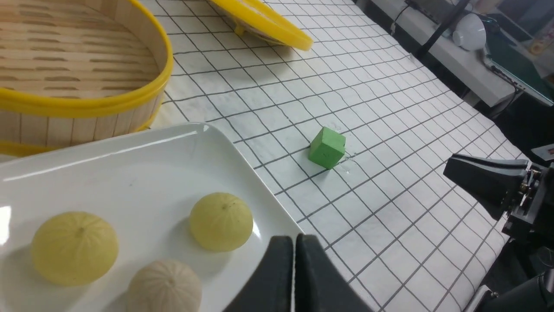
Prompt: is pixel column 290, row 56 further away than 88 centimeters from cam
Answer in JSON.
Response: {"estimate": false}

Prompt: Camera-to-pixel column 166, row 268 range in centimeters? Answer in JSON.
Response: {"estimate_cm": 27.7}

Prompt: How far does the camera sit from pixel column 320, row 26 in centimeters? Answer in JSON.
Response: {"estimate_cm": 82.5}

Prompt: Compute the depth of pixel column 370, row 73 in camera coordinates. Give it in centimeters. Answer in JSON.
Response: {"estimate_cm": 77.9}

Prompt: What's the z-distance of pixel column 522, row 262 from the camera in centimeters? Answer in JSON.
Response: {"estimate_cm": 49.9}

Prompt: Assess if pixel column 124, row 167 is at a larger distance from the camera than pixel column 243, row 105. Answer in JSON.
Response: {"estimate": false}

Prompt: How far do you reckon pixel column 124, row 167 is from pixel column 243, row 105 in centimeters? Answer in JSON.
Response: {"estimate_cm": 20.5}

